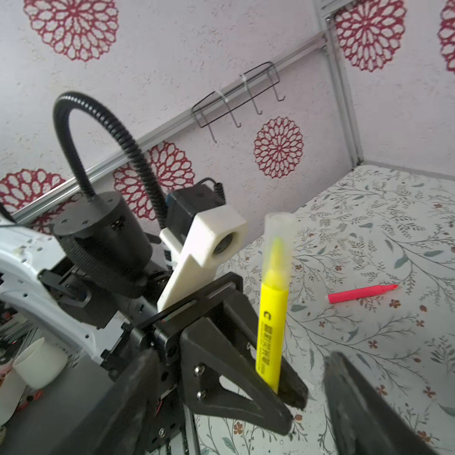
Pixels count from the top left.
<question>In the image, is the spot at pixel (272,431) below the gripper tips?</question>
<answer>Yep.</answer>
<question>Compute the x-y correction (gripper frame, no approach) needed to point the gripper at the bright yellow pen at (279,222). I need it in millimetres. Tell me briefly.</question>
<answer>Go 20 millimetres right and 30 millimetres up.</answer>
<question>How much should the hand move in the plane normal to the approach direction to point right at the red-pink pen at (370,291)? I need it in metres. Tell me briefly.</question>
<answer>Go 0.231 metres right and 0.220 metres down.</answer>
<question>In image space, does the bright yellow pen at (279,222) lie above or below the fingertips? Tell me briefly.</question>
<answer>In the picture, the bright yellow pen at (279,222) is above the fingertips.</answer>
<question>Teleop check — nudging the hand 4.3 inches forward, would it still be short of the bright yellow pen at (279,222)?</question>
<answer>Nope</answer>
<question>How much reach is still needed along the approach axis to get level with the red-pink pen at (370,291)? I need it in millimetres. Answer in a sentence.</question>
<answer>Depth-wise, along the approach, the red-pink pen at (370,291) lies in front of the fingers by 287 millimetres.</answer>
